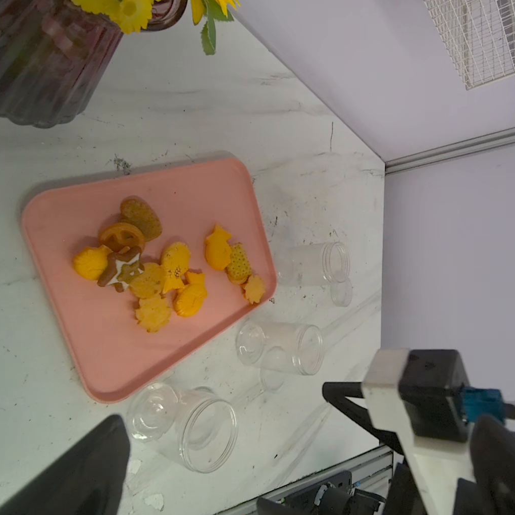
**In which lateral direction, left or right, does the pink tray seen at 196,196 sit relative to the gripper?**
left

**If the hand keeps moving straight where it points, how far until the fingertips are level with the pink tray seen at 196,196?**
around 39.5 centimetres

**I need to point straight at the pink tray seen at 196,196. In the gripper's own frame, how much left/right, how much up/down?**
left 15.3 centimetres; down 7.6 centimetres

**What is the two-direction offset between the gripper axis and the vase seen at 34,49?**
left 19.8 centimetres; up 9.4 centimetres

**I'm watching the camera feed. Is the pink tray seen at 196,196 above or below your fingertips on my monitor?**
above

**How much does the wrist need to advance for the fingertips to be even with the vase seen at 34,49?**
around 22.1 centimetres

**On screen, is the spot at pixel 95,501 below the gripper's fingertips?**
yes

